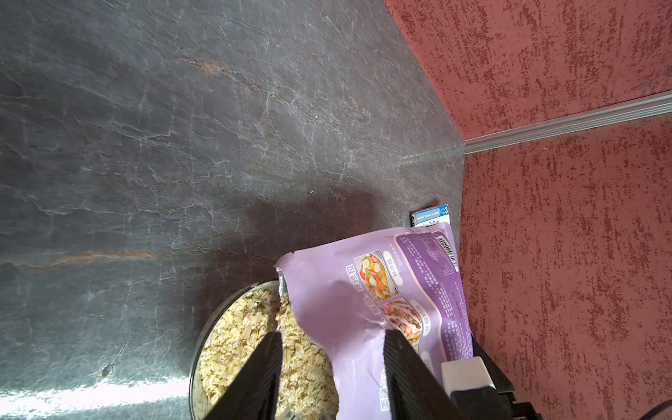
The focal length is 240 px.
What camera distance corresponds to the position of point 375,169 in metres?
0.412

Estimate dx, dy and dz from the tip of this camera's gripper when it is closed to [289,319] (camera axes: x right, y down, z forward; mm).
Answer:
(-35, 32, 94)

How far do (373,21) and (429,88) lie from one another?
0.240 metres

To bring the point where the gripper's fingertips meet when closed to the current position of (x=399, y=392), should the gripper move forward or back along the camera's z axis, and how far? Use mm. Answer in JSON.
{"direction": "back", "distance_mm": 17}

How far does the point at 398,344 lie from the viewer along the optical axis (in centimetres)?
8.4

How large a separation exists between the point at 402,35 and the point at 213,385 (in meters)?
0.625

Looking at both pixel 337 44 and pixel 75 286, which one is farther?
pixel 337 44

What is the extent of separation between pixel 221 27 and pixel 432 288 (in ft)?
1.036

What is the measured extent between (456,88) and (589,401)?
0.719 m

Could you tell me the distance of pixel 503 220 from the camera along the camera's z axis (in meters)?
0.693

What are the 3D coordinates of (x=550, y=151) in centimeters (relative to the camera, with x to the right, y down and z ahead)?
(62.0, -15.3, 67.1)

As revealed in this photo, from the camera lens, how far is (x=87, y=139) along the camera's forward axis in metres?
0.165

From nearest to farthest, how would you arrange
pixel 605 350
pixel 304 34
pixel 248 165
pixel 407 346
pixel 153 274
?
pixel 407 346
pixel 153 274
pixel 248 165
pixel 304 34
pixel 605 350

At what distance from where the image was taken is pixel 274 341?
8.8 centimetres

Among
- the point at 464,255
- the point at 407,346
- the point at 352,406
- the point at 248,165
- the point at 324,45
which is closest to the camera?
the point at 407,346

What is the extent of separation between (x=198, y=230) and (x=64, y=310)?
0.300 feet

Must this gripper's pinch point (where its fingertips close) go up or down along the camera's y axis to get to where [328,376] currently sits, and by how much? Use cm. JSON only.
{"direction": "down", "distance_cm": 7.5}

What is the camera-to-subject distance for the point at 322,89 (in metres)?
0.331

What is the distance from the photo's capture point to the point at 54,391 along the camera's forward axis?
14.9cm

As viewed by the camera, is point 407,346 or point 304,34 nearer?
point 407,346

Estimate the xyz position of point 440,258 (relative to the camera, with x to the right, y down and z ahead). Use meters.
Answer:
(0.115, 0.050, 0.252)

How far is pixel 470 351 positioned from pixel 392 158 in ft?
1.054

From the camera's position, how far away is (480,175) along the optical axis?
2.558ft

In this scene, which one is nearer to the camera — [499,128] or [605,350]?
[605,350]

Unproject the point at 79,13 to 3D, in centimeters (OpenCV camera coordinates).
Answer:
(-17.8, -12.8, 16.5)

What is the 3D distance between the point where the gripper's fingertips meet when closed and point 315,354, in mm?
112

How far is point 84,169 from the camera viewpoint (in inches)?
6.43
